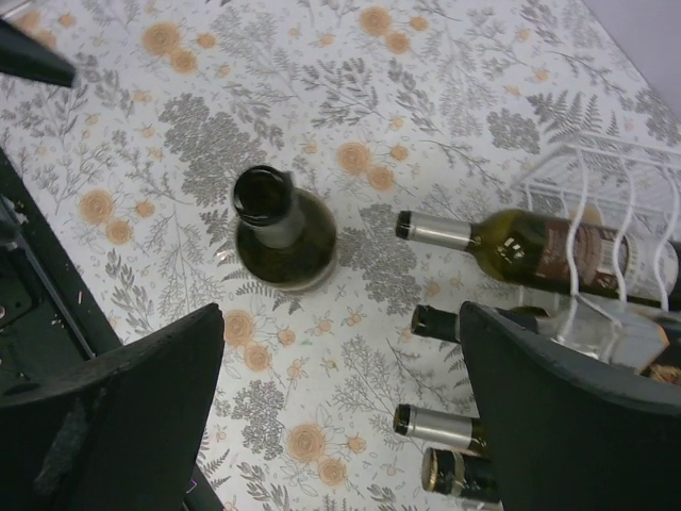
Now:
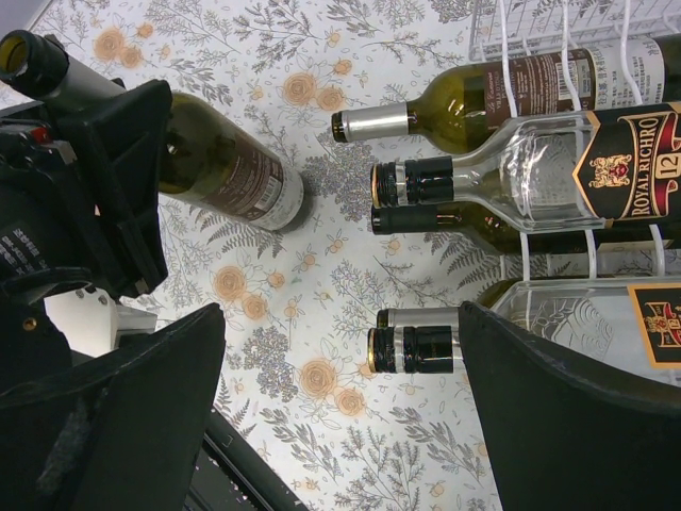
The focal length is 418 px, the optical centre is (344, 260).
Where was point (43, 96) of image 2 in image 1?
moved
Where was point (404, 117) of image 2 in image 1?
[467, 238]
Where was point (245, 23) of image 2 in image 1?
[314, 75]
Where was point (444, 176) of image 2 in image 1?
hidden
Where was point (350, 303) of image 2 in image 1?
[354, 378]
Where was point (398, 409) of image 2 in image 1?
[376, 487]
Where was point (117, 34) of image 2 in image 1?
[173, 32]
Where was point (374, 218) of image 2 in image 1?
[419, 322]
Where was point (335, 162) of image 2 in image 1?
[371, 240]
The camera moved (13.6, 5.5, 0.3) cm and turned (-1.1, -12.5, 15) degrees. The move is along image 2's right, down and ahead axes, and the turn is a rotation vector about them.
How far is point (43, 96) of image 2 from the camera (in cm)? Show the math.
In image 1: it moved, so can't triangulate
Depth by eye ~ 19.4 cm
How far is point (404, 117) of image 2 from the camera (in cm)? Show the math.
In image 1: (467, 238)
Lens distortion: small
Corrected for the turn = (467, 238) rotated by (1.1, 12.5, -15) degrees = (562, 181)
Parallax in x = 562 - 404 = 158 px
Pixels from centre = 562 - 344 = 218 px
Depth = (focal length * move right - pixels from centre * move ahead) / parallax = (418 * 13.6 - 218 * 0.3) / 158 = (5684.8 - 65.4) / 158 = 5619.4 / 158 = 35.6 cm
